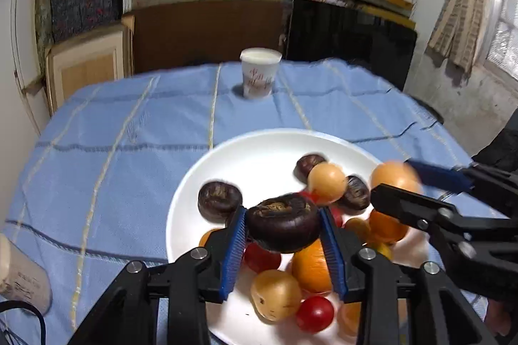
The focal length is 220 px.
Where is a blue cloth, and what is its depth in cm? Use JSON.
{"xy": [103, 171], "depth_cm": 22.4}
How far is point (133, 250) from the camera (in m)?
0.167
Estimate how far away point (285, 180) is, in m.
0.254
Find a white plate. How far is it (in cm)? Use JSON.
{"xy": [259, 162], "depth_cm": 25.6}
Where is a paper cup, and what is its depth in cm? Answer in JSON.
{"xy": [260, 63], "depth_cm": 34.4}
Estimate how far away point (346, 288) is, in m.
0.065
